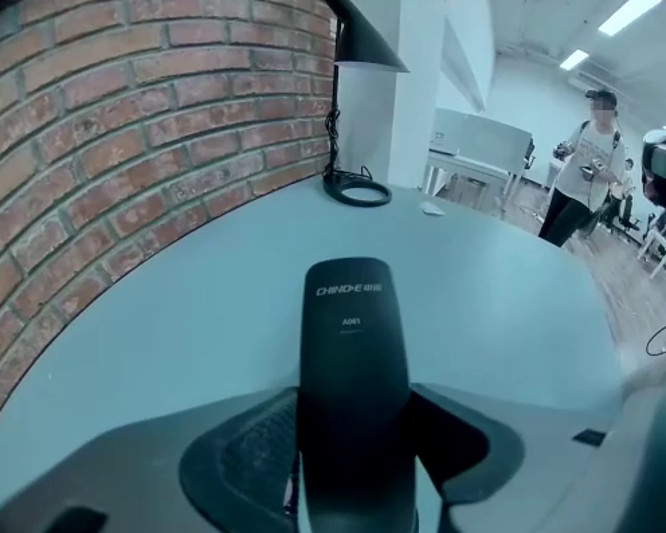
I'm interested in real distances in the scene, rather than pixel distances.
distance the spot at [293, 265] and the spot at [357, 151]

About 51.6 centimeters.

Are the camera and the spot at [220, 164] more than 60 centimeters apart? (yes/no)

No.

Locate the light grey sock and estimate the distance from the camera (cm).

Not in frame.

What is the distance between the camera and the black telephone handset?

About 8.3 centimeters.

